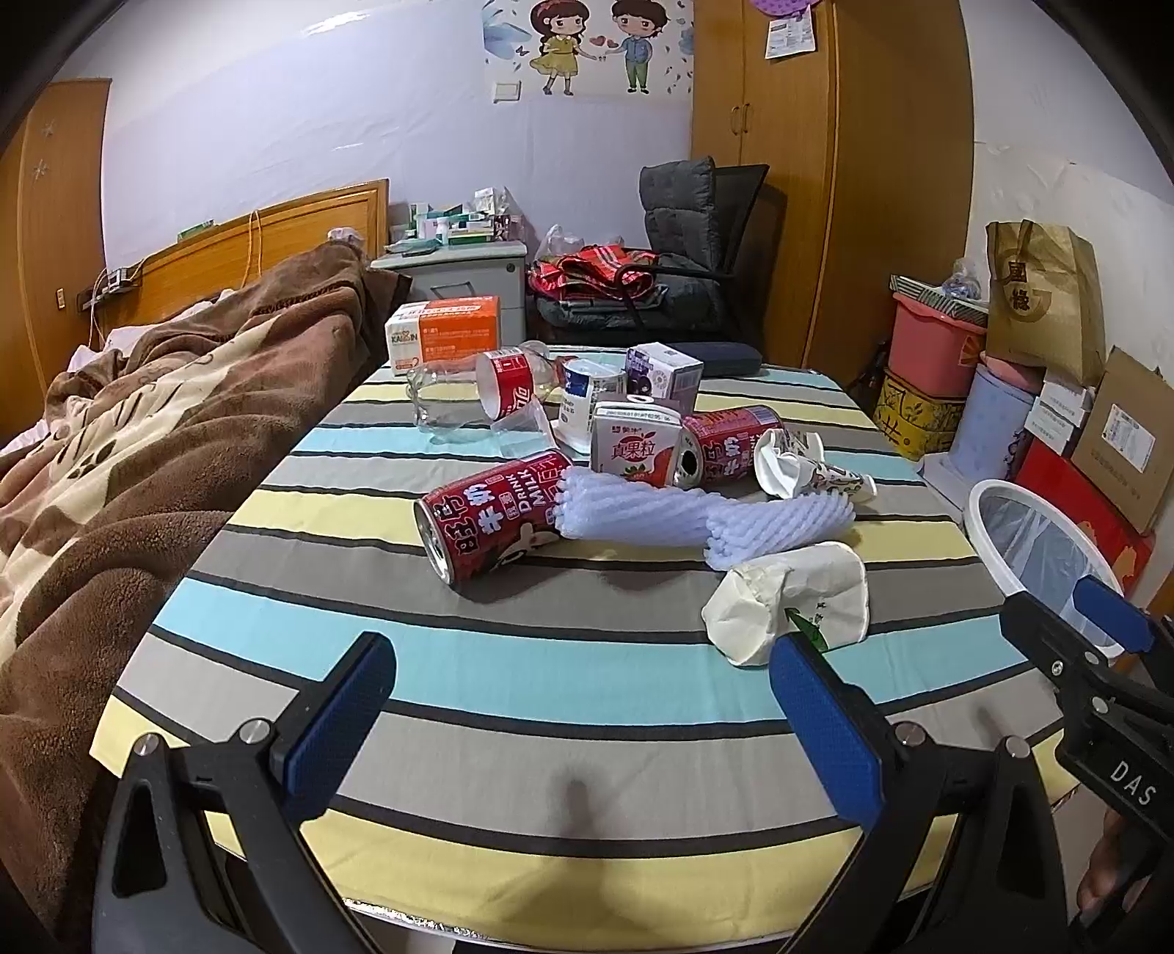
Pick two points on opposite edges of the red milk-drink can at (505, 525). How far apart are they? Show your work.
Actual size ≈ 4.6 cm
Edges: (483, 471), (519, 557)
Size in pixels = √((519 − 483)² + (557 − 471)²) = 93 px
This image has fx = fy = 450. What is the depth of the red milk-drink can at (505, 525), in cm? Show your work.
Depth = focal length × actual size ÷ size in pixels = 450 × 4.6 ÷ 93 = 22.3 cm
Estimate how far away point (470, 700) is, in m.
0.175
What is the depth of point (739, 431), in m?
0.282
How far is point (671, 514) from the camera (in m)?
0.220
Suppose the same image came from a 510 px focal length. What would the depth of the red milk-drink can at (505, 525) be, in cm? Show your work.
Depth = focal length × actual size ÷ size in pixels = 510 × 4.6 ÷ 93 = 25.2 cm
